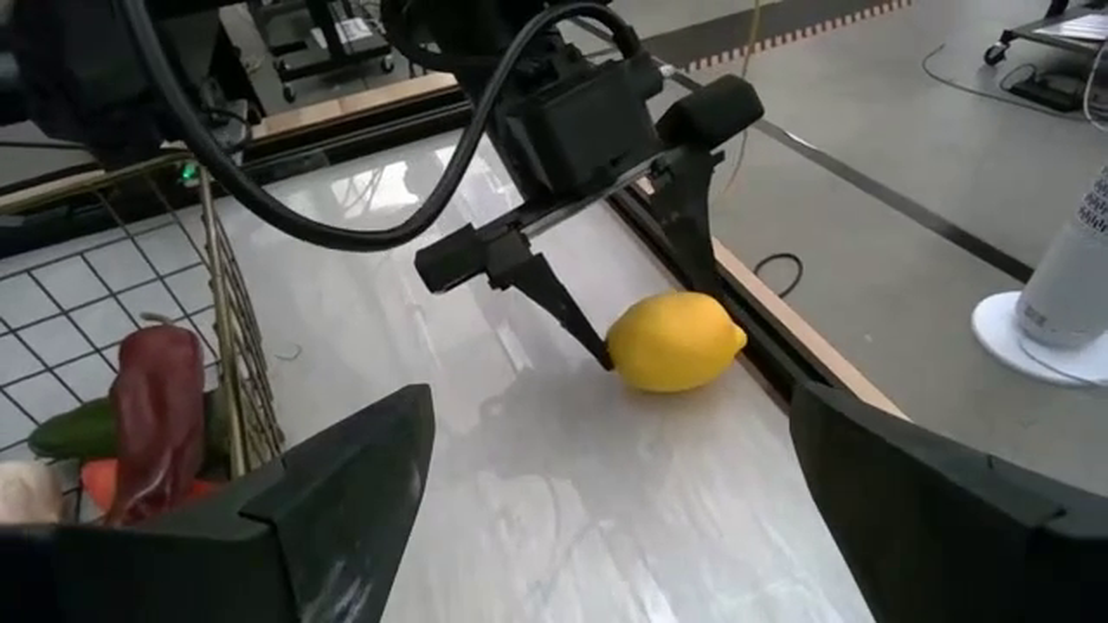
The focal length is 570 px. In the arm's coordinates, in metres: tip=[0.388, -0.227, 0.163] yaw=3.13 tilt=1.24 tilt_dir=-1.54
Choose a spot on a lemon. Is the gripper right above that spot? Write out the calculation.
Lemon: pixel (676, 336)
Where the gripper would land: below the image
Error right in the image ~ 0.035 m
Error up in the image ~ 0.139 m
Image right, in the arm's axes = (cos(yaw), sin(yaw)) = (cos(3.13), sin(3.13)) = (-1.000, 0.012)
Image up, in the arm's axes = (-sin(yaw), cos(yaw)) = (-0.012, -1.000)
Move = error right * image right + error up * image up = 0.035 * (-1.000, 0.012) + 0.139 * (-0.012, -1.000) = (-0.037, -0.139) m
Goal = tip + move = (0.388, -0.227) + (-0.037, -0.139) = (0.351, -0.366) m
Distance to move = sqrt((-0.037)**2 + (-0.139)**2) = 0.144 m
Lined up (within 0.02 m)? 0.144 >= 0.02, so no
